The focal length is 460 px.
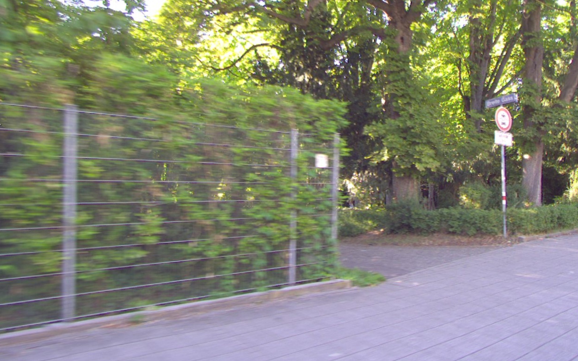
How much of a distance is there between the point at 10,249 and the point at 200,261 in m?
5.23

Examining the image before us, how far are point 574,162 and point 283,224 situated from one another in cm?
1930

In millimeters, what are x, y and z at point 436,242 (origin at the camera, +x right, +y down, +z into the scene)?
(3778, 1532, 11610)

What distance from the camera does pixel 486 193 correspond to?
506 inches

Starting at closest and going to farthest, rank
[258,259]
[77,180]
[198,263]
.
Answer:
[77,180] → [258,259] → [198,263]

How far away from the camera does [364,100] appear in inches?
684

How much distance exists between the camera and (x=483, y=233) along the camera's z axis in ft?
37.1

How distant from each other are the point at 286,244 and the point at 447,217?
7514mm

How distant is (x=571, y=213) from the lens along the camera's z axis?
1268cm

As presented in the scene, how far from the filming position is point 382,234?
44.7ft

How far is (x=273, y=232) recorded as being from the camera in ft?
18.3

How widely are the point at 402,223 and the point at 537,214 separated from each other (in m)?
3.58

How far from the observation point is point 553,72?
19.5 metres

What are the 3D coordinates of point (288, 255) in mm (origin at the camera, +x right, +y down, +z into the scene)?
(6, 1024, 6558)

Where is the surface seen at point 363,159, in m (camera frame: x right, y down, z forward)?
(2.79, -0.76, 16.92)

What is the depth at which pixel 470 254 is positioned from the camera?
8855mm

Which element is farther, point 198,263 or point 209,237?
point 198,263

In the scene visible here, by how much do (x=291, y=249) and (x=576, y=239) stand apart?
27.2ft

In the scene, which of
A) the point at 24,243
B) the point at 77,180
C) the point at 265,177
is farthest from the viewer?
the point at 265,177

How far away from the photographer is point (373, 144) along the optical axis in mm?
18894

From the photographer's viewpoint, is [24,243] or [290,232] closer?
[24,243]

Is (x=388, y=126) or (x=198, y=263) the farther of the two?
(x=388, y=126)

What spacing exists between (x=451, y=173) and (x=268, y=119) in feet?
49.7
